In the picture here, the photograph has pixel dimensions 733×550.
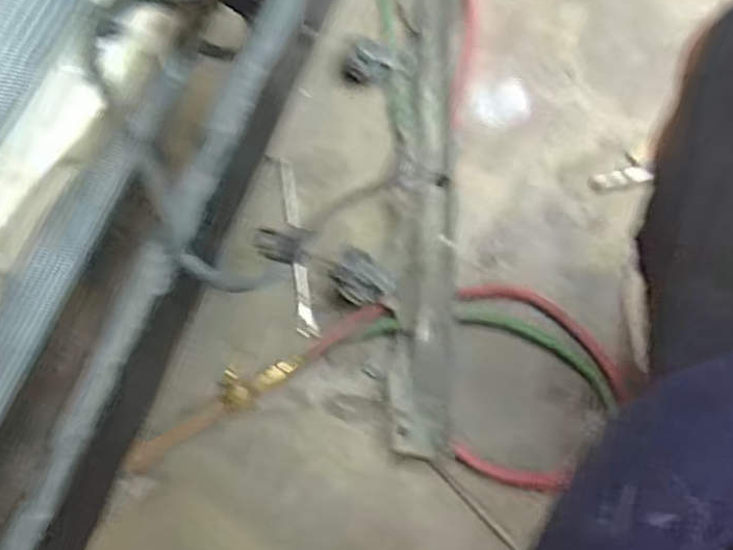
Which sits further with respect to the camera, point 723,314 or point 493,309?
point 493,309

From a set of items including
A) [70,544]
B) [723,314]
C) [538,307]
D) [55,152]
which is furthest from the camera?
[538,307]

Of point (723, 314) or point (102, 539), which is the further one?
point (102, 539)

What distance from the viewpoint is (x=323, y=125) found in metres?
0.985

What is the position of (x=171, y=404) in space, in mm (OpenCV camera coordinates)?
(-233, 154, 846)

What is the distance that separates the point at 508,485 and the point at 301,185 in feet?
1.425

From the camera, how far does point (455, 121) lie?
37.92 inches

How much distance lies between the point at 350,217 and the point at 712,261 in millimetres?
404

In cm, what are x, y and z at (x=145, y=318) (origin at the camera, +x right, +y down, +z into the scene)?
(-15.1, 2.9, 48.0)

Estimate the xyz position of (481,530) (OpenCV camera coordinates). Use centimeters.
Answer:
(12.6, 28.4, 82.9)

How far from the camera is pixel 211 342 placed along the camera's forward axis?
0.846 metres

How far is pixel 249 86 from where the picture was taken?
538 mm

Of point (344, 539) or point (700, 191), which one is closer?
point (700, 191)

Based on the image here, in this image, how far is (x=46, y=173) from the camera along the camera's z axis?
1.389 feet

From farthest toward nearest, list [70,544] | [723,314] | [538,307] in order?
1. [538,307]
2. [70,544]
3. [723,314]

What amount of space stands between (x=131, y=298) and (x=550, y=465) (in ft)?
1.760

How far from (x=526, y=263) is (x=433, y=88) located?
26.1 centimetres

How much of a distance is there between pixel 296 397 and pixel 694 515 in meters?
0.565

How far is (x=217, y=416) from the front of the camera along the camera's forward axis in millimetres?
855

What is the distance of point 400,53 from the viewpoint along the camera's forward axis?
0.977 metres

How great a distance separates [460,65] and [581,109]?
17.5 cm

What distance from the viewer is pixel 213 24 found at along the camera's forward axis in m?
0.734

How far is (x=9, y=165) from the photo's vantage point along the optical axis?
0.418 m
